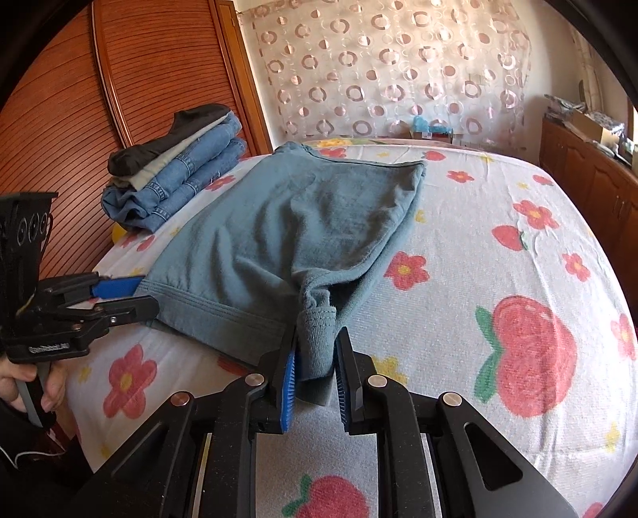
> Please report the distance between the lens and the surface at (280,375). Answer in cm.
8 centimetres.
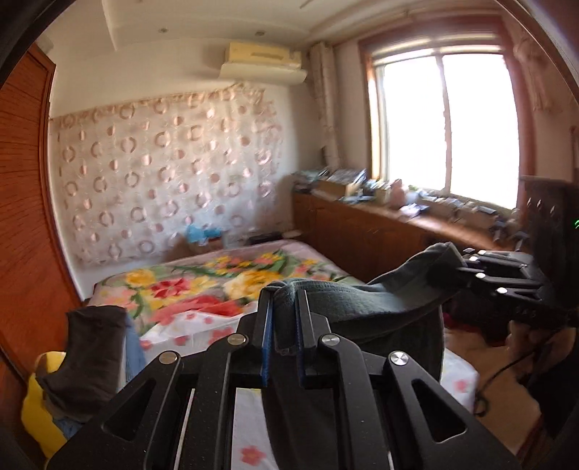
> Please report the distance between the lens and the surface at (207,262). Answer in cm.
135 centimetres.
